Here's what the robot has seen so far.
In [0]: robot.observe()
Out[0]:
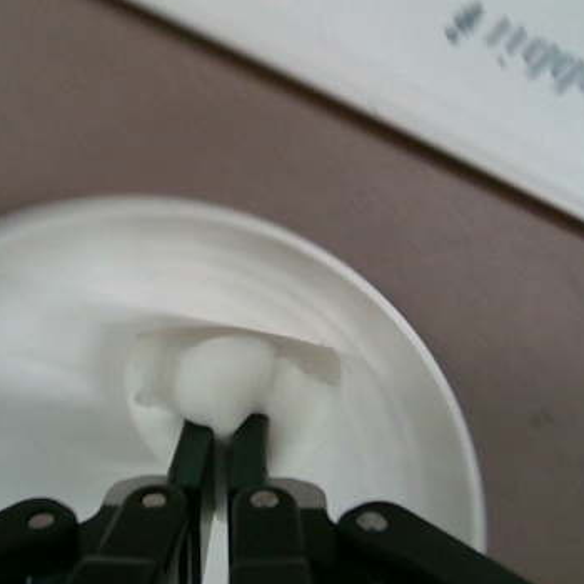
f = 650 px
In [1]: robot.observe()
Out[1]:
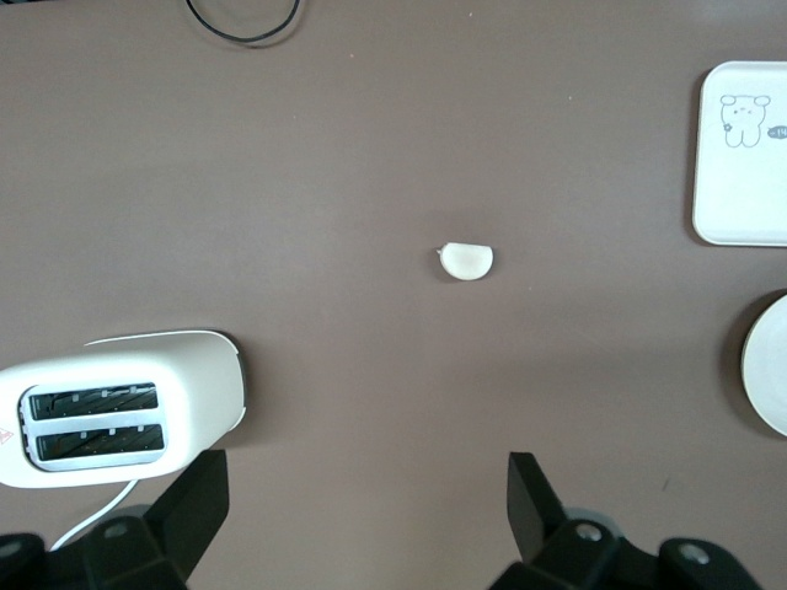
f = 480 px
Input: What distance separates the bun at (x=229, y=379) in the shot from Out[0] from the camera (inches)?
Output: 7
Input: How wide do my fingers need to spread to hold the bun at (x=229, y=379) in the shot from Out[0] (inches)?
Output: 1
